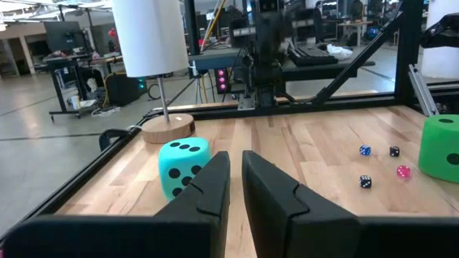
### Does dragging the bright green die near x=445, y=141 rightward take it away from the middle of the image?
yes

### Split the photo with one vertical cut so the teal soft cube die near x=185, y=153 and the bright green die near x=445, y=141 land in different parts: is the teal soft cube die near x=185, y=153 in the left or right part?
left

